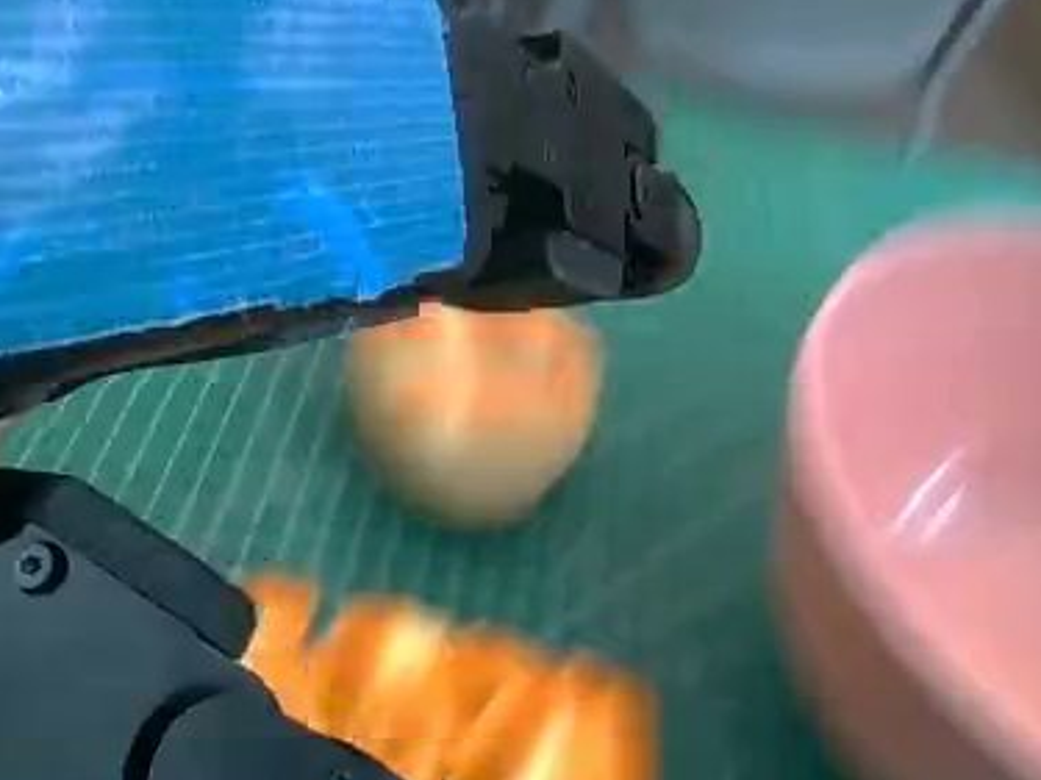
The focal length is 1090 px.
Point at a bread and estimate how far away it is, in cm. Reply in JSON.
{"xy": [470, 403], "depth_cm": 28.8}
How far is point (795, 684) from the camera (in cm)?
29.5
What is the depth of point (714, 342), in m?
0.386
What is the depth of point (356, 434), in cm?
32.9
